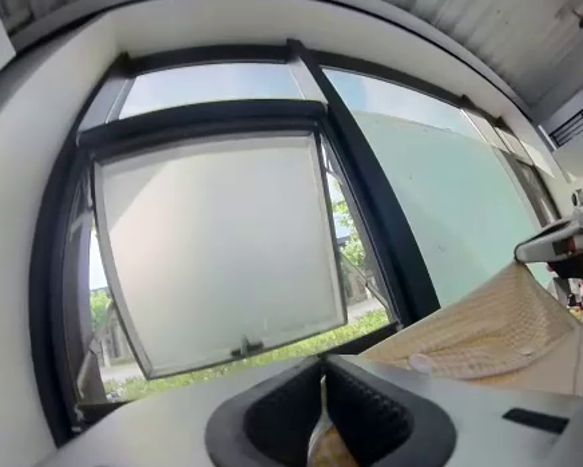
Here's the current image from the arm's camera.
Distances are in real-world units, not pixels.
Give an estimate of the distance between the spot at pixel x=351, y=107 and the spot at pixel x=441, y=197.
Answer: Roughly 0.596 m in a straight line.
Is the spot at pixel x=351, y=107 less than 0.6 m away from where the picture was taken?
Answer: nope
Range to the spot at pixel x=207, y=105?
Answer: That's 0.618 m.
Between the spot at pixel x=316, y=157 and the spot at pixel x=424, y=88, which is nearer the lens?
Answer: I'd say the spot at pixel x=316, y=157.
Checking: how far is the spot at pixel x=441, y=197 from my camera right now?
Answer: 0.728 m from the camera.
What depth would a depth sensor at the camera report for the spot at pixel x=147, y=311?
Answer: Its depth is about 0.559 m.
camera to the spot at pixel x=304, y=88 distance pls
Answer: Depth: 0.814 m.
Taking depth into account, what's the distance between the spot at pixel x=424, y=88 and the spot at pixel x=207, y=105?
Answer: Around 1.641 m.
